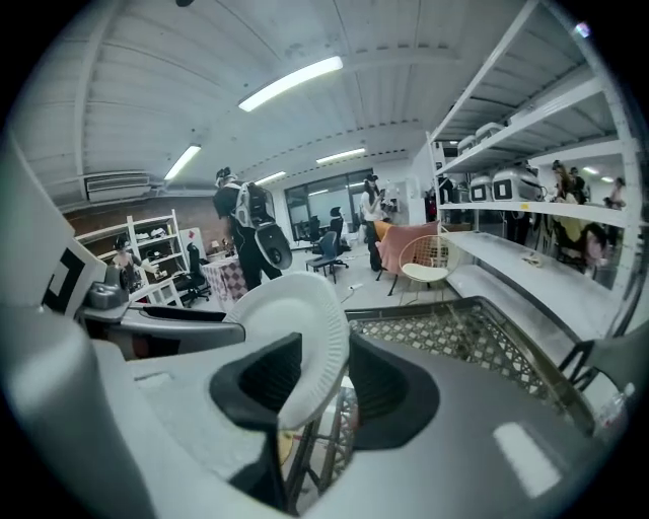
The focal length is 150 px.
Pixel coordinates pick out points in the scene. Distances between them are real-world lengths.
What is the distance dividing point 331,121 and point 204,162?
9.330 ft

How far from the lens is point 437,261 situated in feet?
5.896

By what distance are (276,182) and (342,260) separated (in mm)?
3909

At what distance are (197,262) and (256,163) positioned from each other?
289.1 centimetres

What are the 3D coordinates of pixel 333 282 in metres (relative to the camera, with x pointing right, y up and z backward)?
(0.125, -0.382, -2.446)

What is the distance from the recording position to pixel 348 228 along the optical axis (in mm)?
5395

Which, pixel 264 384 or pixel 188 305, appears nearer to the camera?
pixel 264 384

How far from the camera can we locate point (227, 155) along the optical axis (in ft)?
8.550

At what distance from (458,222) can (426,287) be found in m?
3.337

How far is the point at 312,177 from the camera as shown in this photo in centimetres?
495.6

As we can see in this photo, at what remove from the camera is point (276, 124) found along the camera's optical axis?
2.070 meters

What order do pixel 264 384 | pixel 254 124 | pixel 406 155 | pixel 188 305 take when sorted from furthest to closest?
pixel 406 155 > pixel 188 305 > pixel 254 124 > pixel 264 384

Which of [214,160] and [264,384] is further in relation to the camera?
[214,160]

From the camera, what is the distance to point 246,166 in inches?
137.93

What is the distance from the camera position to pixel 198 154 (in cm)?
211.6

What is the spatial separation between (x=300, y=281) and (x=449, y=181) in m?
5.792

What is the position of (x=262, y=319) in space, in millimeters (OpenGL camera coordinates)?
(-61, -59, -135)

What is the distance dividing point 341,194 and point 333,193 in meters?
0.285

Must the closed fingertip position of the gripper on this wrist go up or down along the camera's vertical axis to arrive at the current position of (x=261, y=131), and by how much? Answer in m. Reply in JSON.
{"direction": "up", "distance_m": 2.382}

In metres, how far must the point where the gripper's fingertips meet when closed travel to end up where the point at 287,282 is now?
0.052

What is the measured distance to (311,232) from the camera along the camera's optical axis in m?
5.364

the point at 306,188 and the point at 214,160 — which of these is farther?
the point at 306,188

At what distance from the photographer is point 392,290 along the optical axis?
1760 millimetres

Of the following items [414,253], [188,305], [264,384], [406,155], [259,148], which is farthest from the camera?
[406,155]

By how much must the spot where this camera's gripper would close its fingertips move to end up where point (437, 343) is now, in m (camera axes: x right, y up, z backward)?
(0.333, -0.192, -0.242)

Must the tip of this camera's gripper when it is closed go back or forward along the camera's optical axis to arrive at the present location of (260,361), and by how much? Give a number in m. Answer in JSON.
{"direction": "back", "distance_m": 0.041}

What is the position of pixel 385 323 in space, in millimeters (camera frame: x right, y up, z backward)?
(210, -226, -485)
